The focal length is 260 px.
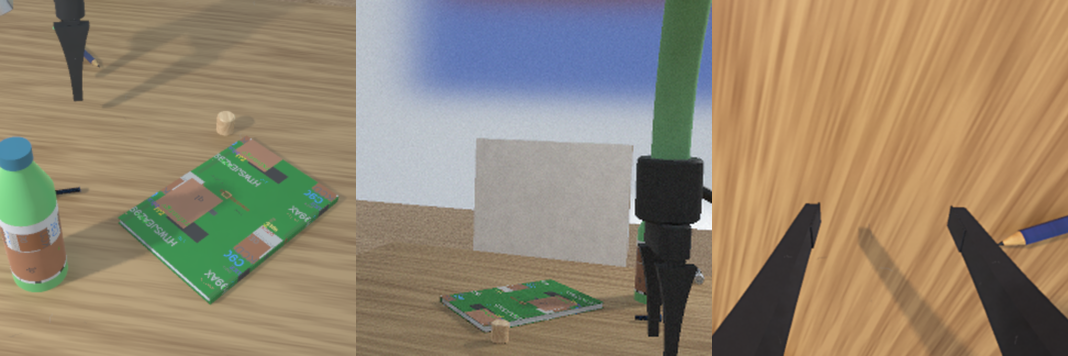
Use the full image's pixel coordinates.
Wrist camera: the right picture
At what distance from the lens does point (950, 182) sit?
0.167m

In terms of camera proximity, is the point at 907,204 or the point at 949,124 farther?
the point at 907,204

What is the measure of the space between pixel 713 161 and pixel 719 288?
0.112 metres

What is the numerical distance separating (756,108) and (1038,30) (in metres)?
0.153

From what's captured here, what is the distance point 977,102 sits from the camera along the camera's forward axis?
148 millimetres

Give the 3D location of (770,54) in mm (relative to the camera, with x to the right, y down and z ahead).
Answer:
(-63, -65, 133)

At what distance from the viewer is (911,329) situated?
221 millimetres

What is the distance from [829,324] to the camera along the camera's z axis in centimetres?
21.7

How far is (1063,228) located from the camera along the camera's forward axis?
0.172 m

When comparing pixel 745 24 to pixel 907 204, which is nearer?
pixel 745 24

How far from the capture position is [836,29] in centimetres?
13.0

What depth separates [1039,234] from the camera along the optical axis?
173 mm

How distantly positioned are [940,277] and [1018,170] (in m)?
0.094

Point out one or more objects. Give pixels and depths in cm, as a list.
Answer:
- pencil (1063, 225): 17.2 cm

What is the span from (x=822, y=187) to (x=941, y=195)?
0.076 metres

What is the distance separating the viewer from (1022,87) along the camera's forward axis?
0.146 m

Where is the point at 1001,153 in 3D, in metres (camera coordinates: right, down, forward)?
(0.065, -0.014, 0.161)
